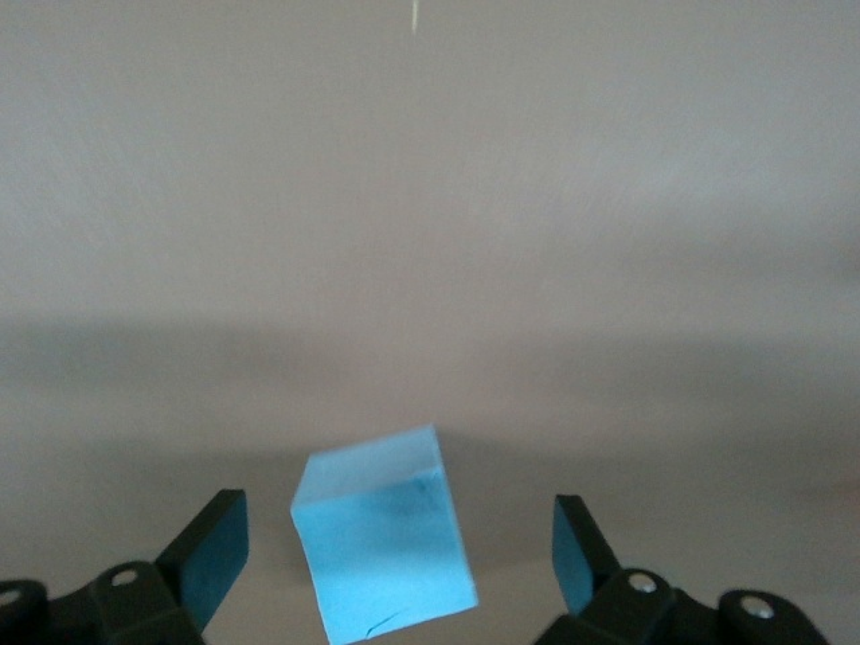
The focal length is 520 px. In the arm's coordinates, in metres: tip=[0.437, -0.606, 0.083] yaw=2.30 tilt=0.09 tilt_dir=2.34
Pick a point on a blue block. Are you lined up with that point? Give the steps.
Blue block: at (383, 538)
Going straight down, the gripper lands at: (399, 499)
Offset right in the picture ~ -0.006 m
Offset up in the picture ~ -0.014 m
Picture right, in the arm's axes = (cos(yaw), sin(yaw)) = (cos(2.30), sin(2.30)) = (-0.666, 0.746)
Picture up, in the arm's axes = (-sin(yaw), cos(yaw)) = (-0.746, -0.666)
Move = offset right * picture right + offset up * picture up = -0.006 * (-0.666, 0.746) + (-0.014) * (-0.746, -0.666) = (0.014, 0.005) m
New position = tip + move = (0.437, -0.606) + (0.014, 0.005) = (0.451, -0.601) m
Distance to move = sqrt(0.014**2 + 0.005**2) = 0.015 m
Lined up (within 0.02 m)? 0.015 < 0.02, so yes
